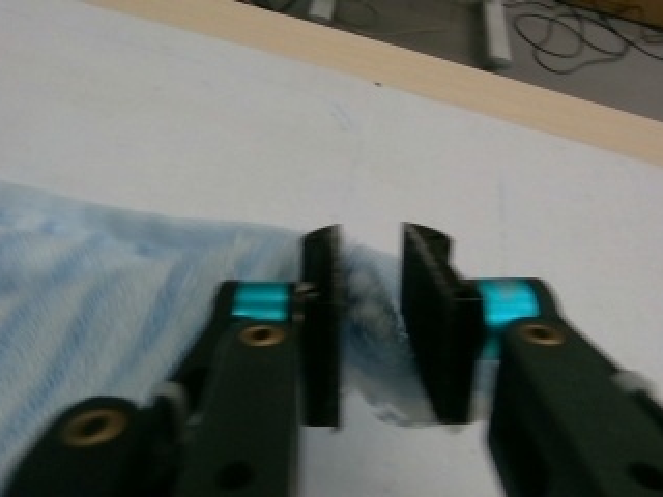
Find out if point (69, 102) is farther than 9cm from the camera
Yes.

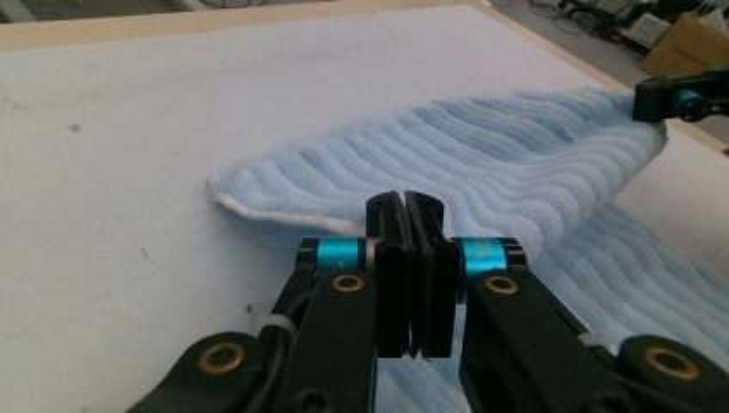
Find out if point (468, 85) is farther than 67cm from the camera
No.

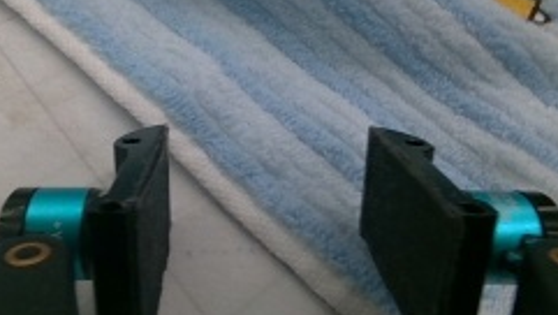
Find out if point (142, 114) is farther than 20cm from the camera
No.

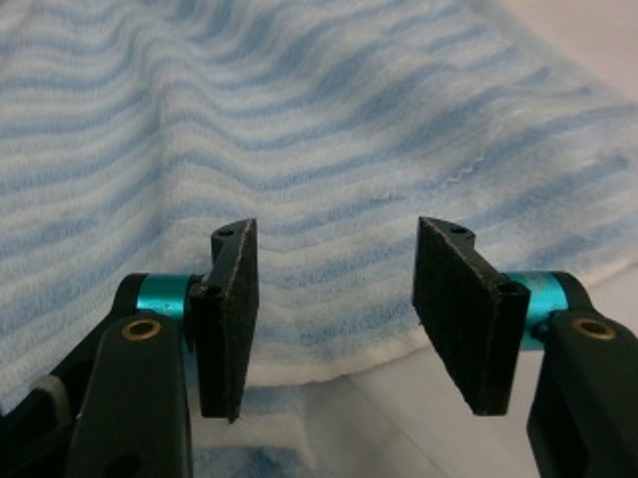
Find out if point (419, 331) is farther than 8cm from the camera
Yes.

